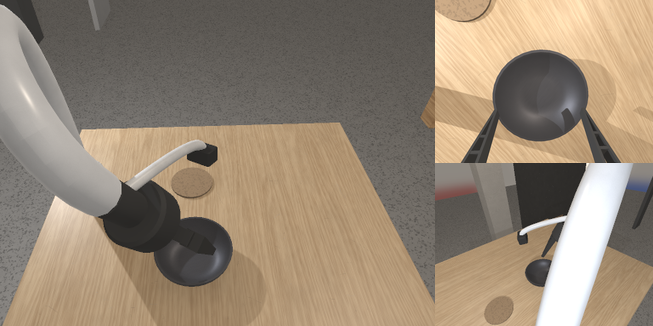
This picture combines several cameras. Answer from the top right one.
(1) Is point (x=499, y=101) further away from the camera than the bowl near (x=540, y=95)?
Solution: No
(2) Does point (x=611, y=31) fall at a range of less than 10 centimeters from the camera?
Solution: No
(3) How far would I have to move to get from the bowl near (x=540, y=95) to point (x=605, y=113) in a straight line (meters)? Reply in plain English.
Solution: In the real scene, the bowl near (x=540, y=95) and point (x=605, y=113) are separated by 0.125 meters, point to point.
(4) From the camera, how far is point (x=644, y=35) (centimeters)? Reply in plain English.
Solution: Point (x=644, y=35) appears at a camera distance of 18.6 centimeters.
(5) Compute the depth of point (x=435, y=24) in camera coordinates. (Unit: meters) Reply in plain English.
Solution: Relative to the camera, point (x=435, y=24) sits at a depth of 0.155 meters.
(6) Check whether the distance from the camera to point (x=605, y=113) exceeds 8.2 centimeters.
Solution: Yes
